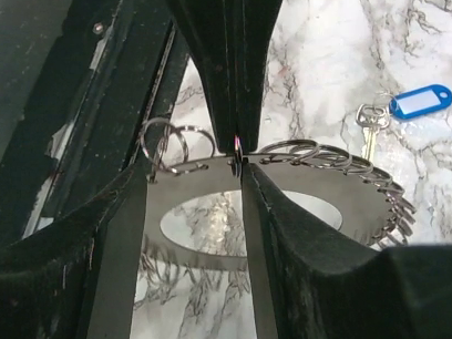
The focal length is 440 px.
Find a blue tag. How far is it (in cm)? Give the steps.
Position in the image: (427, 100)
Opposite edges: (392, 110), (451, 93)
Apparent size = √((451 − 392)² + (110 − 93)²) = 61 px
Actual size ≈ 4.9 cm
Depth = focal length × actual size ÷ apparent size = 440 × 4.9 ÷ 61 = 35.3 cm
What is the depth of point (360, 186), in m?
0.164
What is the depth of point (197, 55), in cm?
12.1
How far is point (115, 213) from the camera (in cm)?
10.2
